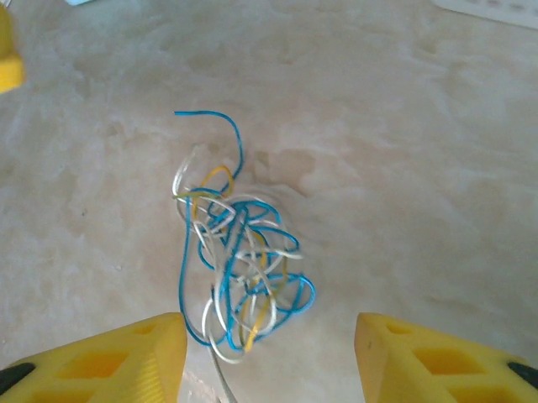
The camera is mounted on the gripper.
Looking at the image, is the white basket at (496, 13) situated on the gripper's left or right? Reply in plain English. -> The side of the gripper that the white basket at (496, 13) is on is the right.
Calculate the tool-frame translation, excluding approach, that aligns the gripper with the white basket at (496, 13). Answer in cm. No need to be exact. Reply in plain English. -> In the gripper frame, pointing the fingers straight at the white basket at (496, 13) calls for a shift of 12 cm right and 9 cm up.
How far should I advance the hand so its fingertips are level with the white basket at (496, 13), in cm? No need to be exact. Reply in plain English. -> The gripper's remaining advance to be level with the white basket at (496, 13) is 13 cm.
